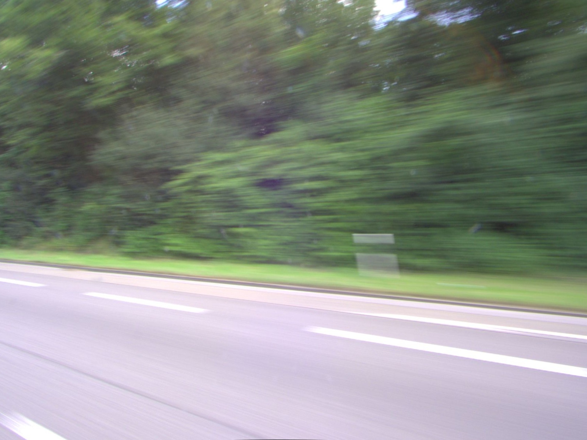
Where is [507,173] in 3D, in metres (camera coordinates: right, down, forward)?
(5.40, -1.12, 9.42)

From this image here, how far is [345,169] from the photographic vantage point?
1186 cm

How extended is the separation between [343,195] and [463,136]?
3574 millimetres

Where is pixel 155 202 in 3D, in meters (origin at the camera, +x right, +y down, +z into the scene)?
(-6.27, -0.77, 16.03)

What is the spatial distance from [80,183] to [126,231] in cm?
1134

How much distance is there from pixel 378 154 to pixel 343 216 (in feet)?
7.04

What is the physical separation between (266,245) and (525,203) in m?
7.61

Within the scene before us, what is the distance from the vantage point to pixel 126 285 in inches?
375

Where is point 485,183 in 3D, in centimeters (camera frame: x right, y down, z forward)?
(507, -92, 979)

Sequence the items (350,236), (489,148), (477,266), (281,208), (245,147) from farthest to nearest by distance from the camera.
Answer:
(245,147)
(281,208)
(350,236)
(477,266)
(489,148)

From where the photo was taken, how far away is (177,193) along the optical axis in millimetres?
15452

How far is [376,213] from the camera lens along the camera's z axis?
11.0 meters

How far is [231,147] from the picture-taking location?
15374 mm

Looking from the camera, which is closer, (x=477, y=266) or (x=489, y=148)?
(x=489, y=148)

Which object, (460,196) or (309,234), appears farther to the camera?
(309,234)

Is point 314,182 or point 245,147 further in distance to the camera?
point 245,147

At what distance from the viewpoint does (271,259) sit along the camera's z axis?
12324mm

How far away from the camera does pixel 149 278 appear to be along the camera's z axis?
1102 centimetres

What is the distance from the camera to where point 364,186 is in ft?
37.7

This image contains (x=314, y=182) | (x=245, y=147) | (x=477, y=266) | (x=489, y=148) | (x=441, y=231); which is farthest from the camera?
(x=245, y=147)

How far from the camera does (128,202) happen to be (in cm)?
1675

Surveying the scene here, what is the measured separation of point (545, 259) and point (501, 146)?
279cm

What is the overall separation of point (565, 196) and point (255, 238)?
888cm
